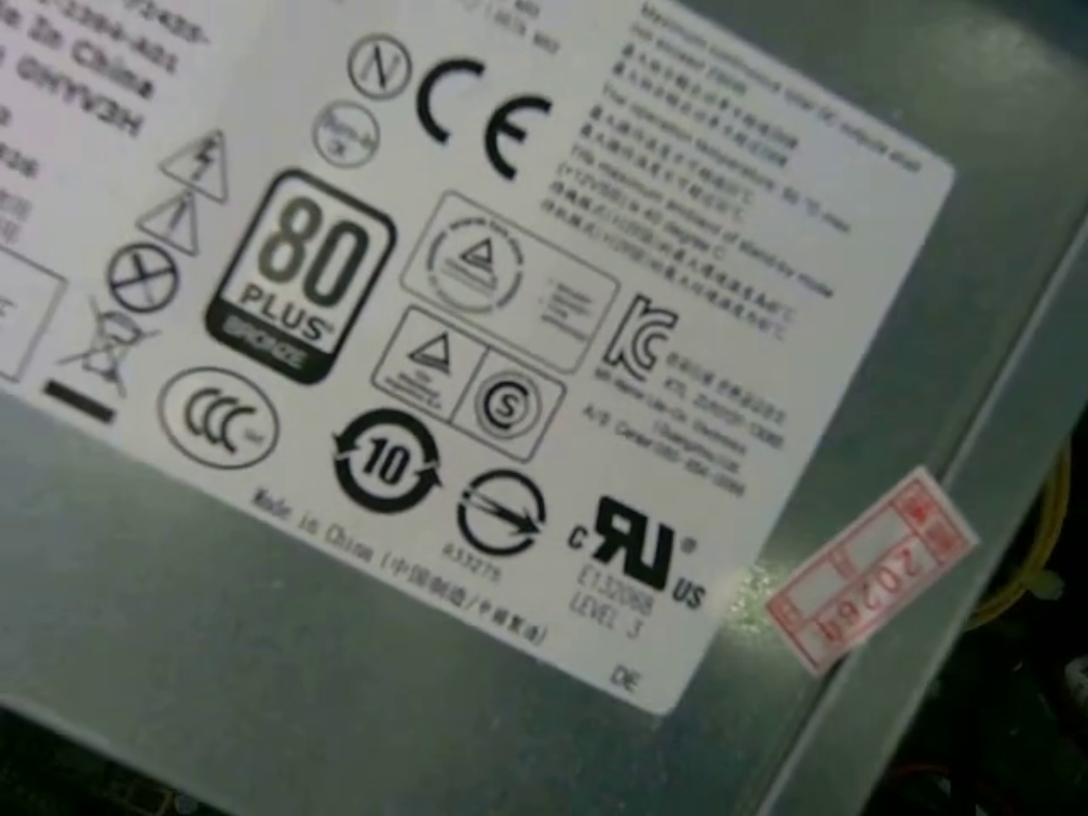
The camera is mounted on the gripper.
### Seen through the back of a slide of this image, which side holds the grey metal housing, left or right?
right

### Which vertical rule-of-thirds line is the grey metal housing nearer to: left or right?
left

